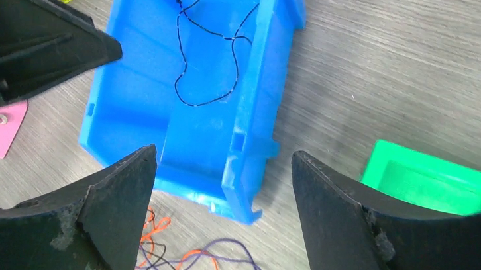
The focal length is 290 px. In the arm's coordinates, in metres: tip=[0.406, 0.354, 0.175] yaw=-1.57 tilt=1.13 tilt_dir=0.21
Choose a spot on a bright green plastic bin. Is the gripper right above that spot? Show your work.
Bright green plastic bin: pixel (467, 199)
Where the gripper would land: (250, 161)
Error right in the image ≈ 0.146 m
Error up in the image ≈ -0.026 m
Image right, in the arm's axes = (cos(yaw), sin(yaw)) = (cos(-1.57), sin(-1.57)) = (0.001, -1.000)
Image up, in the arm's axes = (-sin(yaw), cos(yaw)) = (1.000, 0.001)
Move = error right · image right + error up · image up = 0.146 · (0.001, -1.000) + (-0.026) · (1.000, 0.001) = (-0.026, -0.146) m
Goal = tip + move = (0.406, 0.354) + (-0.026, -0.146) = (0.380, 0.208) m
Length of the move = √((-0.026)² + (-0.146)²) = 0.148 m
Lined up (within 0.02 m)? 0.148 ≥ 0.02, so no
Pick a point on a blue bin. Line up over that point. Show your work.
Blue bin: pixel (211, 137)
Where the gripper would land: (250, 161)
Error right in the image ≈ -0.080 m
Error up in the image ≈ 0.034 m
Image right, in the arm's axes = (cos(yaw), sin(yaw)) = (cos(-1.57), sin(-1.57)) = (0.001, -1.000)
Image up, in the arm's axes = (-sin(yaw), cos(yaw)) = (1.000, 0.001)
Move = error right · image right + error up · image up = -0.080 · (0.001, -1.000) + 0.034 · (1.000, 0.001) = (0.034, 0.080) m
Goal = tip + move = (0.406, 0.354) + (0.034, 0.080) = (0.440, 0.434) m
Length of the move = √(0.034² + 0.080²) = 0.087 m
Lined up already (within 0.02 m)? 0.087 ≥ 0.02, so no
